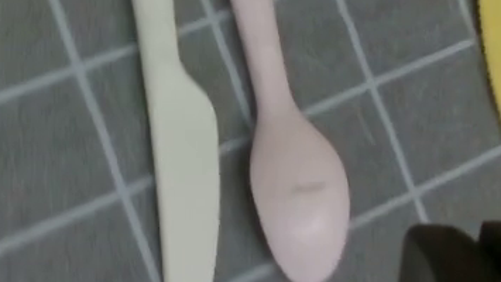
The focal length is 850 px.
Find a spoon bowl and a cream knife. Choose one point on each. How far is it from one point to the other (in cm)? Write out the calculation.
Spoon bowl: at (297, 203), depth ≈ 26.5 cm
Cream knife: at (160, 105), depth ≈ 26.2 cm
Offset in the image plane ≈ 5.3 cm
Depth offset = 26.5 - 26.2 = 0.3 cm
Straight-line distance = √(offset in the image plane² + depth offset²) = √(5.3² + 0.3²) = 5.3 cm
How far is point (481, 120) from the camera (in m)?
0.308
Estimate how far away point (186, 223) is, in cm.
25.8
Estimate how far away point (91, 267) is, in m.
0.250
